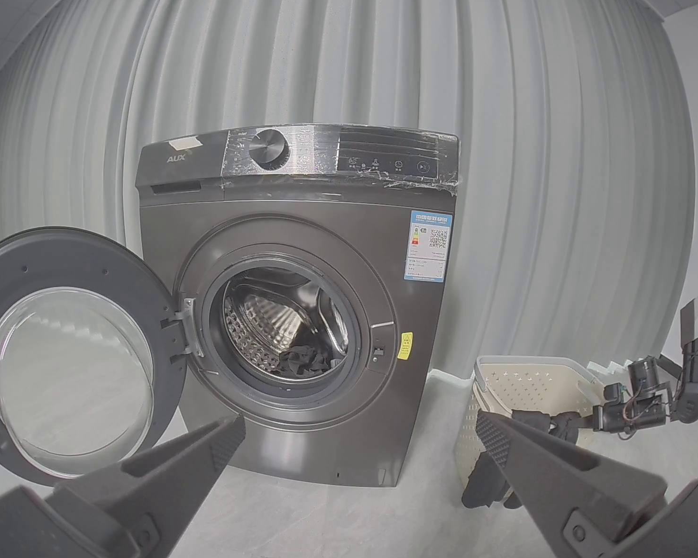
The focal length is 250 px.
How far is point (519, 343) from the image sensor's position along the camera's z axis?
1.020 meters

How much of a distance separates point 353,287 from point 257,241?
0.607ft

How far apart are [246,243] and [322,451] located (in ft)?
1.640

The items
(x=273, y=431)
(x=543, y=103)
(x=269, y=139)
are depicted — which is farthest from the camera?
(x=543, y=103)

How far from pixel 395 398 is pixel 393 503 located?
36.8 centimetres

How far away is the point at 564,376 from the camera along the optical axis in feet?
1.932

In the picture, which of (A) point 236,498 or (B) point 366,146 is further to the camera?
(A) point 236,498

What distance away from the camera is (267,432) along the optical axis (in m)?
0.507

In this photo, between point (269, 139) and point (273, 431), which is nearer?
point (269, 139)

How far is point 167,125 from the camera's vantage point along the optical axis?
0.820 meters

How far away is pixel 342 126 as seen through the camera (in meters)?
0.350

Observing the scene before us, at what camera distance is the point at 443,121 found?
0.800 metres

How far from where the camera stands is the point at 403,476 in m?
0.590

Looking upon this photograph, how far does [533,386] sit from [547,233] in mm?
676

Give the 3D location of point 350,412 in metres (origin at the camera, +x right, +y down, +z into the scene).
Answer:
(0.002, 0.280, 0.476)

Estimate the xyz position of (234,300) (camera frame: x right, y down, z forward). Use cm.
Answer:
(-25.2, 4.5, 51.0)

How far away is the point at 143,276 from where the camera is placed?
0.351 m
